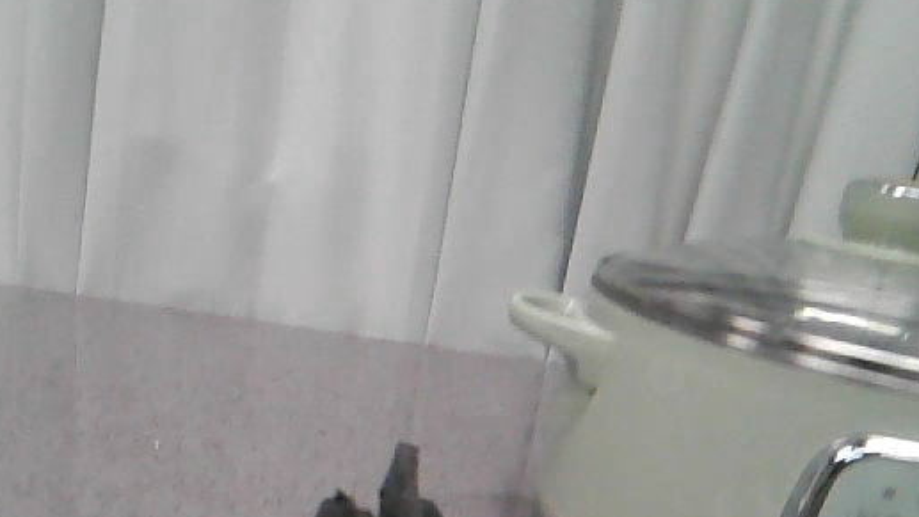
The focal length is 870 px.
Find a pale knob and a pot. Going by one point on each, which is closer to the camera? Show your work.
Pale knob: pixel (900, 212), depth ≈ 36.2 cm
Pot: pixel (759, 510), depth ≈ 30.9 cm
Comparison: 30.9 < 36.2
Closer: pot
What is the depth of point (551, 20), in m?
0.725
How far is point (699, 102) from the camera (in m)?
0.751
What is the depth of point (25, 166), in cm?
75.4
